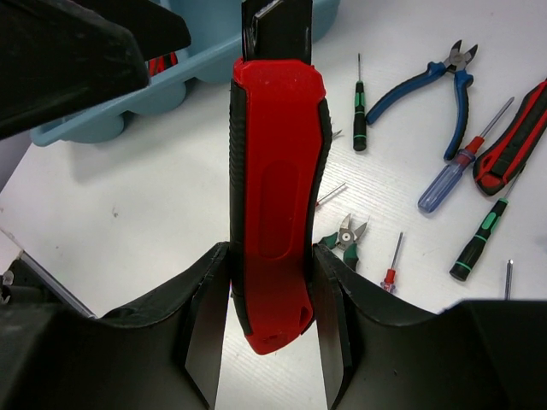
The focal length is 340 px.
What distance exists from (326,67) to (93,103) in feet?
1.48

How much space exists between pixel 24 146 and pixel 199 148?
1.349 ft

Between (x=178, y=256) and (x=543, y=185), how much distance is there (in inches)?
17.30

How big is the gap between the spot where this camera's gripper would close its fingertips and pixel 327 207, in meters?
0.28

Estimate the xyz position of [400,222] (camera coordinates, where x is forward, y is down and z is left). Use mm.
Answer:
(383, 22, -148)

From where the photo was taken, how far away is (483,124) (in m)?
0.38

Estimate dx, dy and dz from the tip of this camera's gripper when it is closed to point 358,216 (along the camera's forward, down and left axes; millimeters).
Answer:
(252, -5, -105)

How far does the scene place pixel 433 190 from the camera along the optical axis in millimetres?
368

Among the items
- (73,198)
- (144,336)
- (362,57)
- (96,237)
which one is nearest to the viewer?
(144,336)

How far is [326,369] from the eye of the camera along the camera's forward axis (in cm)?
10.6

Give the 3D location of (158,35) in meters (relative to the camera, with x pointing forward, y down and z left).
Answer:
(0.145, -0.073, 0.049)

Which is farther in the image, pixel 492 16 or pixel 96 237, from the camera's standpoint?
pixel 96 237

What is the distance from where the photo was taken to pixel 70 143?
1.990 feet

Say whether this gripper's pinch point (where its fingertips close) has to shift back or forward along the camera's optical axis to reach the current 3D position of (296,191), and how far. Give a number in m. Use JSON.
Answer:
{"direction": "back", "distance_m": 0.033}

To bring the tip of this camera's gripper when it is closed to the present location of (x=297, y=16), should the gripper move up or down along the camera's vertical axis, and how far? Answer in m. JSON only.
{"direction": "up", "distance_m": 0.075}

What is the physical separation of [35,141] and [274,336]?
1.687 feet

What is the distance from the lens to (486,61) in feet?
1.31

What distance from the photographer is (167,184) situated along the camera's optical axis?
0.51 m

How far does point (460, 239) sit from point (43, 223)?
633mm

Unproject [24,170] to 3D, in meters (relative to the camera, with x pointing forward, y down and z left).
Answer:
(0.630, -0.063, 0.466)

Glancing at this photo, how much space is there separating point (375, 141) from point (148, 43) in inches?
12.99

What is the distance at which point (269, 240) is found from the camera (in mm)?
126

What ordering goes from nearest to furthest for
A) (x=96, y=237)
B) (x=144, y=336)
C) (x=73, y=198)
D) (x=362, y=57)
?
(x=144, y=336) < (x=362, y=57) < (x=96, y=237) < (x=73, y=198)

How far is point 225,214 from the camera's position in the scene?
1.513 feet

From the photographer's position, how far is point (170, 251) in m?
0.47

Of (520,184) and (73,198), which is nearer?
(520,184)

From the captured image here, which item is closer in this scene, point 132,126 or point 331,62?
point 331,62
